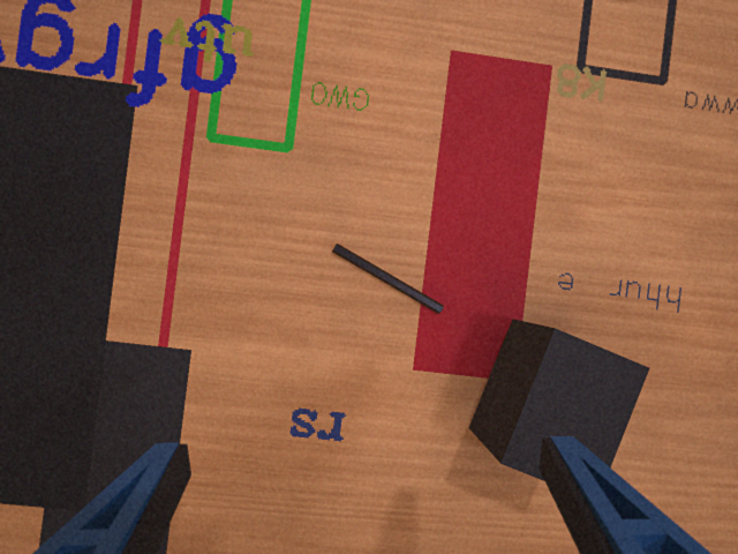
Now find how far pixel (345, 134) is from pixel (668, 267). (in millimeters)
135 millimeters.
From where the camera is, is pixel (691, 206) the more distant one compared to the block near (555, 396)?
Yes.
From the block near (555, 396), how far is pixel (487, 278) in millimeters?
54 millimeters.
